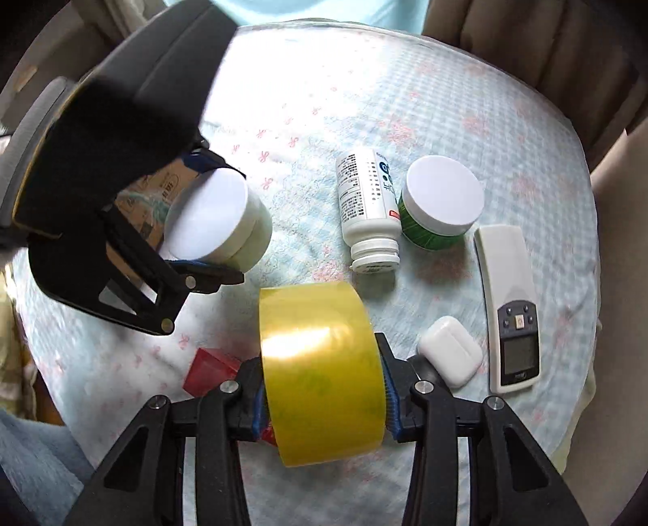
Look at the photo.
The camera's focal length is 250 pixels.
Q: Do you think point <273, 177> or the small red box at <206, 370> is closer to the camera?
A: small red box at <206, 370>
Q: At what distance from the camera does point <293, 252> appear (metres)? Round it. Digits only.
A: 0.23
Q: Which is farther from the spot the photo was taken from, point <466, 201> or point <359, 159>?
A: point <359, 159>
